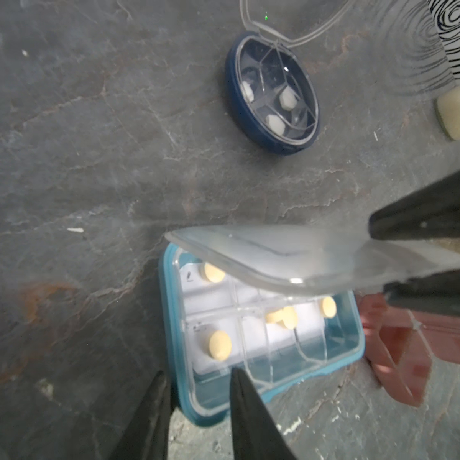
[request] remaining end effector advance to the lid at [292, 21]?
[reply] 0.202m from the fingertips.
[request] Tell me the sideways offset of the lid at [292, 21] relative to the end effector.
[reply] That's 0.078m to the right.
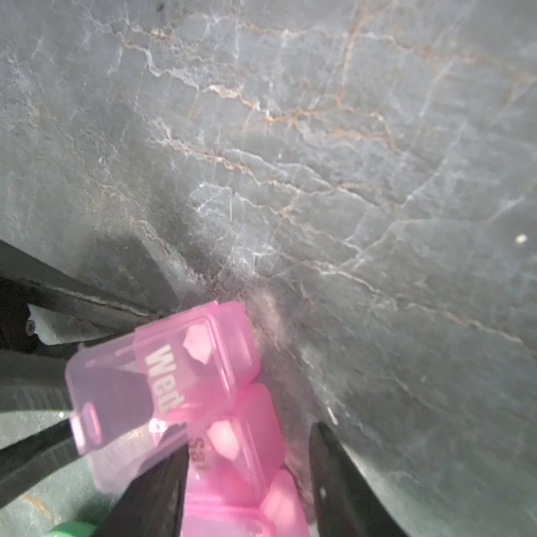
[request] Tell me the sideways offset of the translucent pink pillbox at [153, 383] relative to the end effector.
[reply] That's 0.027m to the left.
